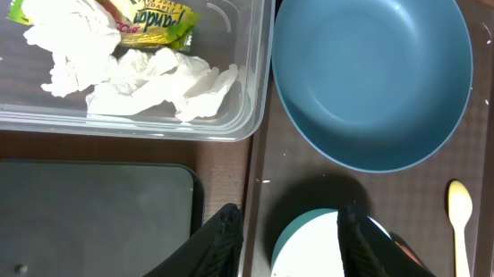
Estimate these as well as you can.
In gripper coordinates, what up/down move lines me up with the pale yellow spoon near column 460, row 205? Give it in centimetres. 16.8cm down.
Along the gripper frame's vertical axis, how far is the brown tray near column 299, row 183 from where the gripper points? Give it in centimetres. 11.3cm down.
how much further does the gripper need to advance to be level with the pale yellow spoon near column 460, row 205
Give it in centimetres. 18.5cm.
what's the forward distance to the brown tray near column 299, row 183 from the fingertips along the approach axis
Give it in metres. 0.158m.
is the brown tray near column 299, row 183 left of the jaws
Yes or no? No.
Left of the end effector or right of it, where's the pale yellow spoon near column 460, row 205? Right.
